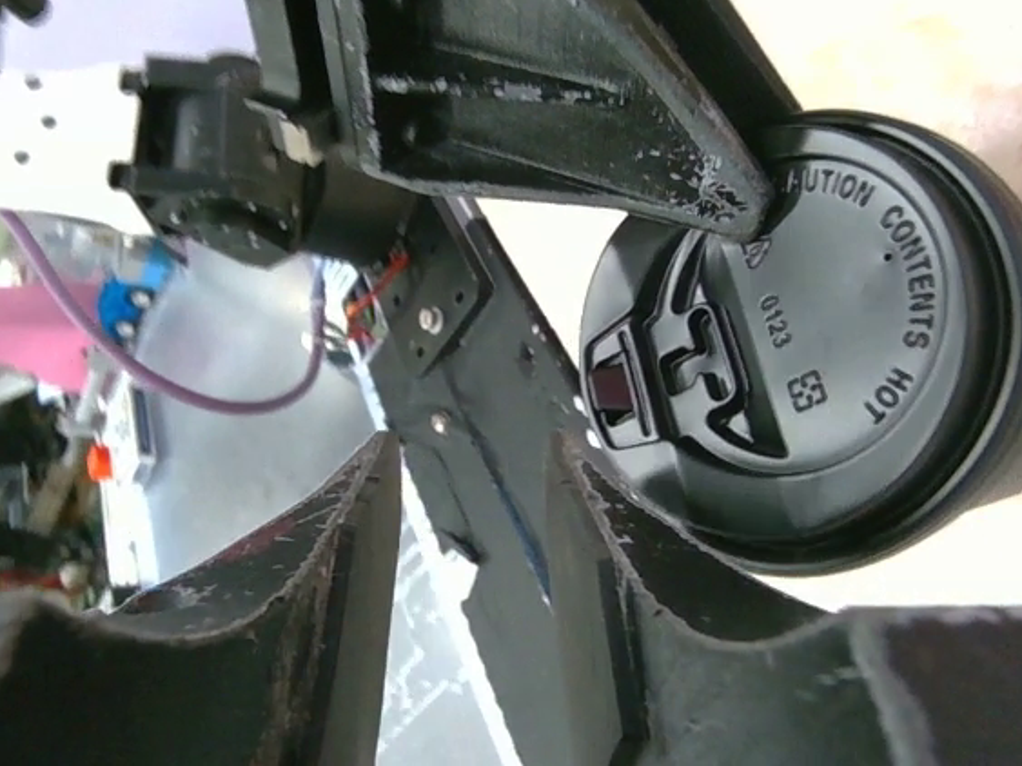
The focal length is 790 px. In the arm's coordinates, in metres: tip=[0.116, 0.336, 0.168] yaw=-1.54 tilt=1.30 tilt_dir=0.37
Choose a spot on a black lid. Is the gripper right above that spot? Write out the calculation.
Black lid: pixel (790, 358)
Going straight down, the gripper lands at: (853, 486)
Offset right in the image: about 0.045 m, after correcting for the viewing angle (in raw pixels, the point is left of the landing spot)
Offset up in the image: about 0.014 m
Image right, in the arm's axes = (cos(yaw), sin(yaw)) = (cos(-1.54), sin(-1.54)) = (0.031, -1.000)
Image up, in the arm's axes = (-sin(yaw), cos(yaw)) = (1.000, 0.031)
Move = offset right * image right + offset up * image up = 0.045 * (0.031, -1.000) + 0.014 * (1.000, 0.031) = (0.015, -0.045) m
New position = tip + move = (0.116, 0.336) + (0.015, -0.045) = (0.131, 0.291) m
Distance to move = sqrt(0.015^2 + (-0.045)^2) = 0.047 m
Lined up (within 0.02 m)? 0.047 >= 0.02, so no
